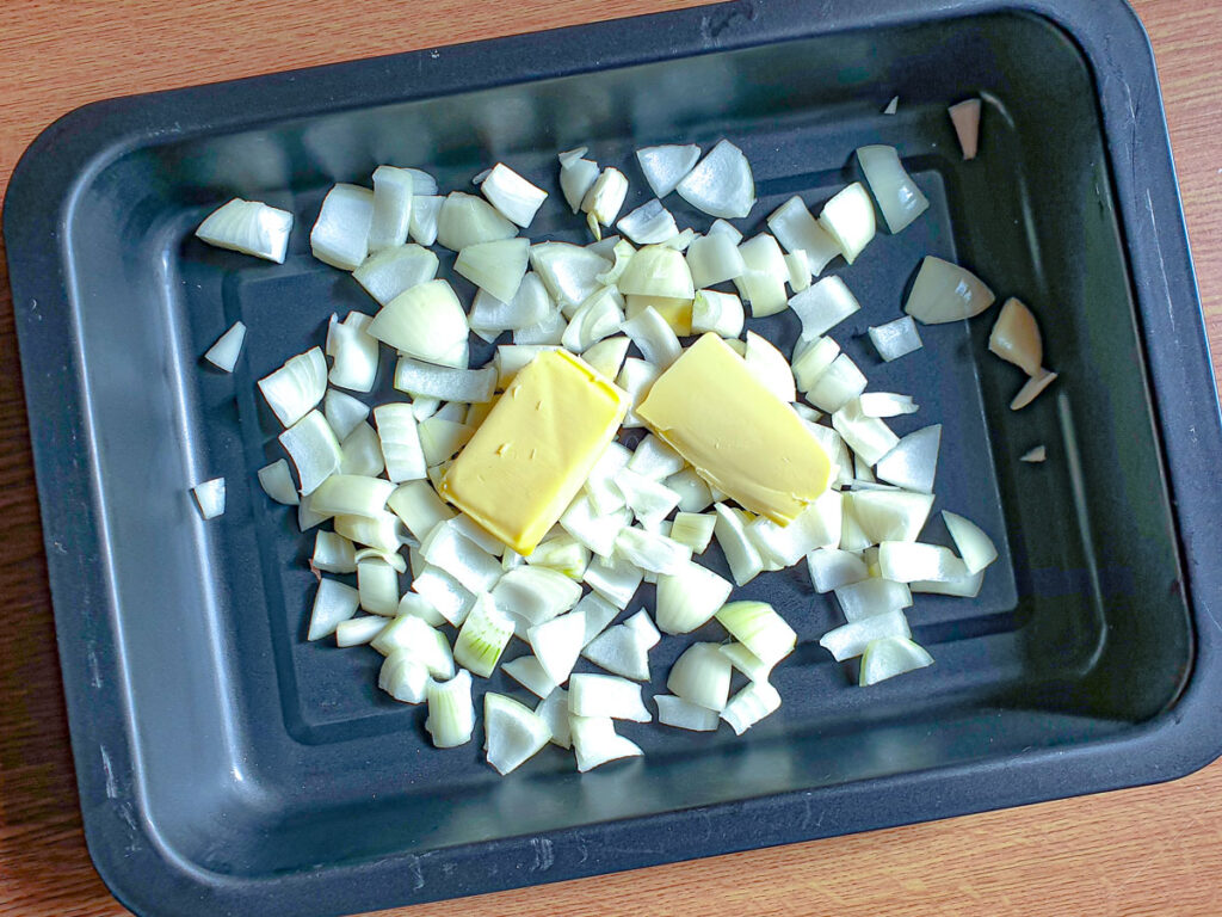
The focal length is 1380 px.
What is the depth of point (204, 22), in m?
0.430
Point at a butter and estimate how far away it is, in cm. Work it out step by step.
Location: (535, 448)
Endpoints: (480, 523), (593, 369)
Size in the image = √((593 - 480)² + (523 - 369)²) = 191 px
Physical size ≈ 5.7 cm
Depth = focal length × physical size / size in the image = 1380 × 5.7 / 191 = 41.2 cm
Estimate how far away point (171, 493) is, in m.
0.432
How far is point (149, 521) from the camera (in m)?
0.419
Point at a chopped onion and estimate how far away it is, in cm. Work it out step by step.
Location: (445, 382)
Endpoints: (395, 375), (495, 388)
Size in the image = √((495 - 395)² + (388 - 375)²) = 101 px
Physical size ≈ 3.2 cm
Depth = focal length × physical size / size in the image = 1380 × 3.2 / 101 = 43.7 cm
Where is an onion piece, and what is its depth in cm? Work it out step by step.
Location: (248, 229)
Endpoints: (201, 222), (288, 235)
Size in the image = √((288 - 201)² + (235 - 222)²) = 88 px
Physical size ≈ 2.7 cm
Depth = focal length × physical size / size in the image = 1380 × 2.7 / 88 = 42.3 cm
